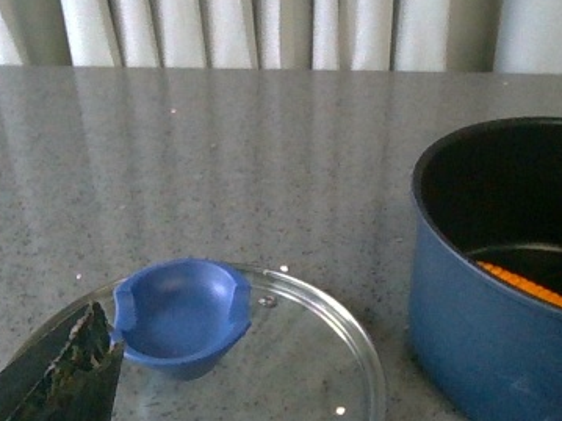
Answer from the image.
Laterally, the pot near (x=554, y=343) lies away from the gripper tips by 0.077 m right.
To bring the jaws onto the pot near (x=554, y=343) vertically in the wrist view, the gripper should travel 0.083 m down.
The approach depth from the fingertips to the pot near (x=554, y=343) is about 0.077 m.
